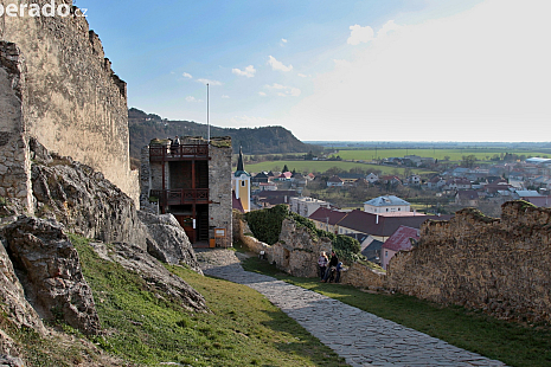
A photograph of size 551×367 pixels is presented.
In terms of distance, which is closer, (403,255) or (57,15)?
(57,15)

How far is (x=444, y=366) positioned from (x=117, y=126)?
651 inches

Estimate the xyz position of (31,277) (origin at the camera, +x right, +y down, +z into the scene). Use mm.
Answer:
(-2882, 1111, 5350)

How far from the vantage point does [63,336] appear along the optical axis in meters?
4.97

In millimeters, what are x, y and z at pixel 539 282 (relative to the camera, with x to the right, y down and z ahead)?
(5379, 2031, 9939)

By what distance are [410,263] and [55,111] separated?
1103 centimetres

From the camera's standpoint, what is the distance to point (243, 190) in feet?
186

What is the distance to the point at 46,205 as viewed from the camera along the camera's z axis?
9.16 meters

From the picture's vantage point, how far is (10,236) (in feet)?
18.3

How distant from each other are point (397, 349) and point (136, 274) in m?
5.08

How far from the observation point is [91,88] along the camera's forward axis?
615 inches

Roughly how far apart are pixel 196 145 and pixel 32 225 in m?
23.9

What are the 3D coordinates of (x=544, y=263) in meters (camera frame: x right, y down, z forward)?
(5.42, 1.63, 9.86)

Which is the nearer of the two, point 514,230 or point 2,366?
point 2,366

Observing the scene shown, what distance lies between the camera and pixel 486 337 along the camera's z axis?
971 centimetres

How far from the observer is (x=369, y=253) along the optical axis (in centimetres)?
5561

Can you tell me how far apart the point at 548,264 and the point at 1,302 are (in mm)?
9745

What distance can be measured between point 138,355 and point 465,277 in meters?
9.31

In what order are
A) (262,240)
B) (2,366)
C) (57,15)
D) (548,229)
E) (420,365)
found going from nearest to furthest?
(2,366) → (420,365) → (548,229) → (57,15) → (262,240)

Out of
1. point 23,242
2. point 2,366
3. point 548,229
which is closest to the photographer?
point 2,366

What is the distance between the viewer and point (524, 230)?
10533 mm

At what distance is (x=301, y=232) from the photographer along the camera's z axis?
67.7ft
